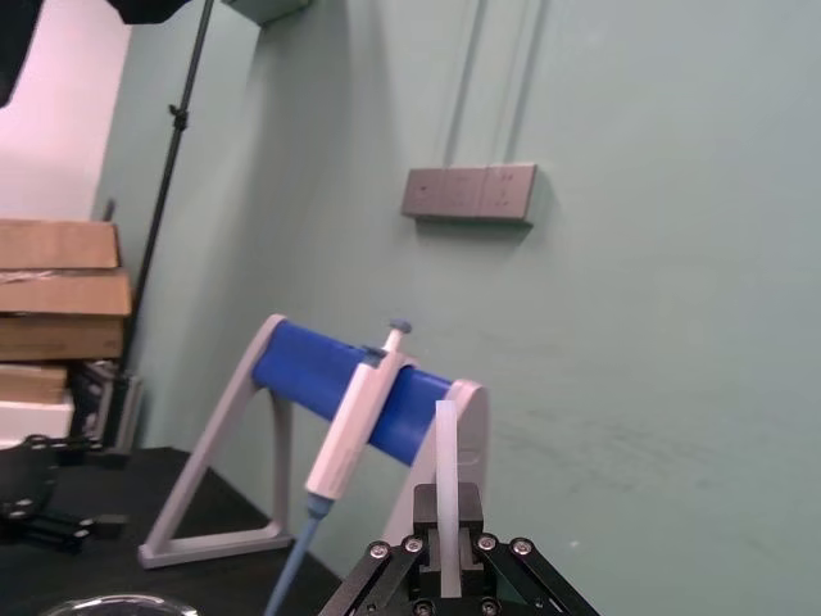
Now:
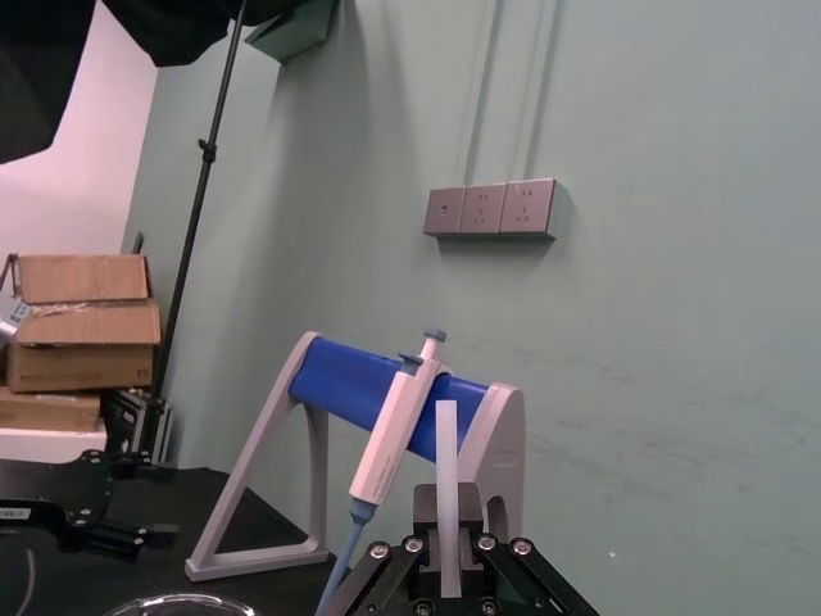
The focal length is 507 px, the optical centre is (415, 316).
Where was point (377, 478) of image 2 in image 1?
[335, 472]
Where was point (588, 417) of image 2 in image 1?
[557, 408]
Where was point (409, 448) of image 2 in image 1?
[370, 442]
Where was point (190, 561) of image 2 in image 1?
[144, 547]
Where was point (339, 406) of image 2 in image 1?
[302, 393]
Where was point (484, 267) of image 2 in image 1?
[460, 251]
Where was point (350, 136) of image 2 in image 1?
[330, 109]
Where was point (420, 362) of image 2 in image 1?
[383, 354]
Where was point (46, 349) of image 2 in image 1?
[8, 318]
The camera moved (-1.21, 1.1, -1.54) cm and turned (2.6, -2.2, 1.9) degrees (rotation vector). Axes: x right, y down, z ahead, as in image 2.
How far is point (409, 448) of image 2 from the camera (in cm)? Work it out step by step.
Match in image 1: (370, 442)
Lens distortion: small
Without the rotation = (370, 442) rotated by (-2.6, 2.2, -1.9) degrees = (394, 467)
Shift in y = 467 − 448 = 19 px
Pixels from centre = 467 − 316 = 151 px
Depth = (focal length × move down − pixels from centre × move ahead) ÷ shift = (507 × 1.1 − 151 × (-1.54)) ÷ 19 = (557.7 − (-232.54)) ÷ 19 = 790.24 ÷ 19 = 41.6 cm
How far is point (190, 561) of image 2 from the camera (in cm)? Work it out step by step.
Match in image 1: (144, 547)
Lens distortion: small
Without the rotation = (144, 547) rotated by (-2.6, 2.2, -1.9) degrees = (171, 579)
Shift in x = 171 − 190 = -19 px
Pixels from centre = 171 − 415 = -244 px
Depth = (focal length × move right − pixels from centre × move ahead) ÷ shift = (507 × (-1.21) − (-244) × (-1.54)) ÷ (-19) = (-613.47 − 375.76) ÷ (-19) = -989.23 ÷ (-19) = 52.1 cm
